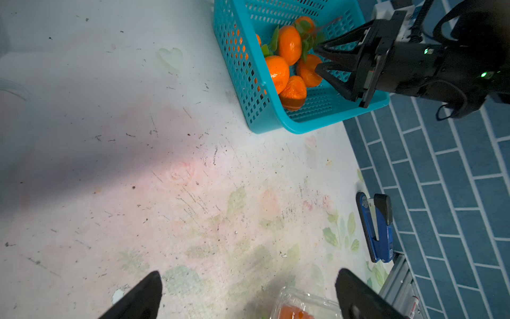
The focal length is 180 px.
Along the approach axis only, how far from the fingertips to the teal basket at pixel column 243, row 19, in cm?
19.4 centimetres
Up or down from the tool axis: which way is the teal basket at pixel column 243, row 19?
up
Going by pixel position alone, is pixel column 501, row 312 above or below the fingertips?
below
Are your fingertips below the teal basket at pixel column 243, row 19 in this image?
yes
